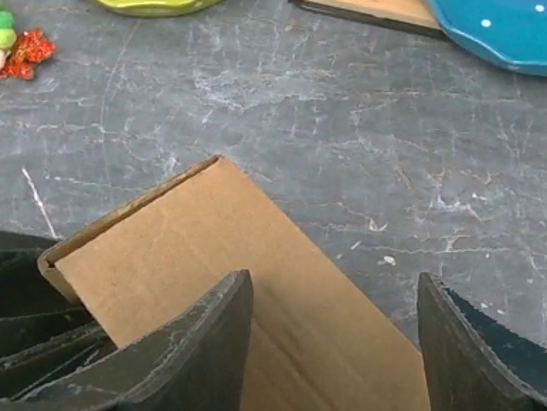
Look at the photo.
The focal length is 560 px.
Operator: dist the surface at x=234, y=170 to the surface at x=539, y=288? In mm, please.
Robot: 241 mm.
Operator: The surface at x=441, y=408 closer than the surface at x=499, y=68? Write 1 for yes and 0 for no.
Robot: 1
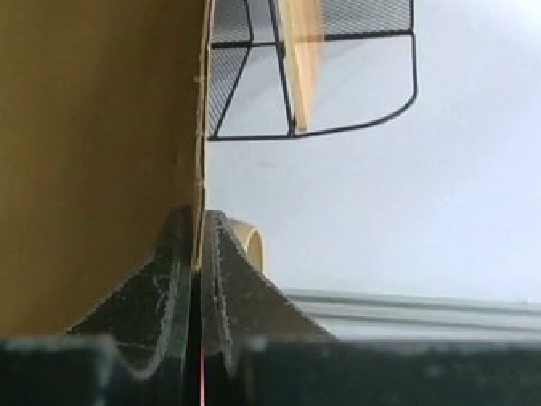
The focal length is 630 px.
Operator: dist the surface at x=58, y=161 to the surface at x=496, y=259? In mm, please.
Robot: 676 mm.
Operator: The surface at x=496, y=259 closer than the surface at x=58, y=161? Write 1 for yes and 0 for no.
Robot: 0
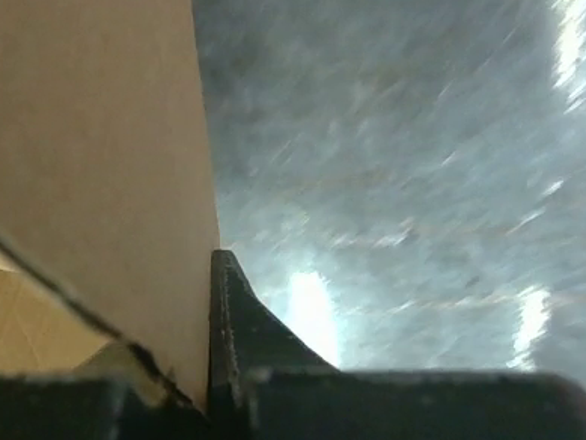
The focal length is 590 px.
Operator: dist the surface at x=422, y=134 to the surface at x=44, y=351? In mm, please.
Robot: 172 mm.
